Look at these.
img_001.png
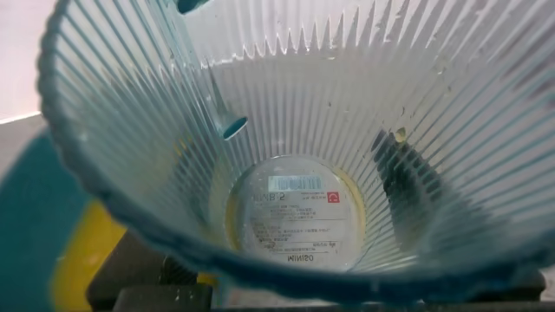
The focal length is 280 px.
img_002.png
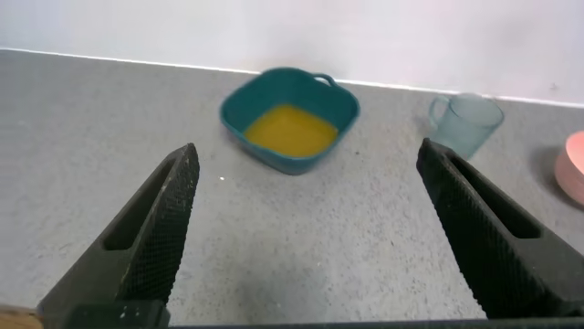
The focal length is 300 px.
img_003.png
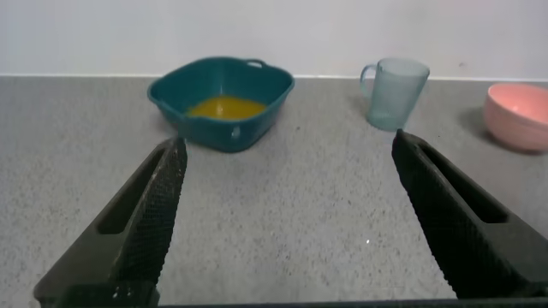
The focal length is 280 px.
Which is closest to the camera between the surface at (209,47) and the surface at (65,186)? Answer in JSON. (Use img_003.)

{"result": "surface at (65,186)"}

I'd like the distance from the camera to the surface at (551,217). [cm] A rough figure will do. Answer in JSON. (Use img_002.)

{"result_cm": 47}

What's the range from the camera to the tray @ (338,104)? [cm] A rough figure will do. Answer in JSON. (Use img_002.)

{"result_cm": 56}

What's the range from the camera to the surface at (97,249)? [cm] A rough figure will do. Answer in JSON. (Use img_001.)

{"result_cm": 28}

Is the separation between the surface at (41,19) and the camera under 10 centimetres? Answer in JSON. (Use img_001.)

{"result": false}

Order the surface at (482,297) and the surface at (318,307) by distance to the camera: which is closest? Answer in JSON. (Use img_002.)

{"result": "surface at (482,297)"}

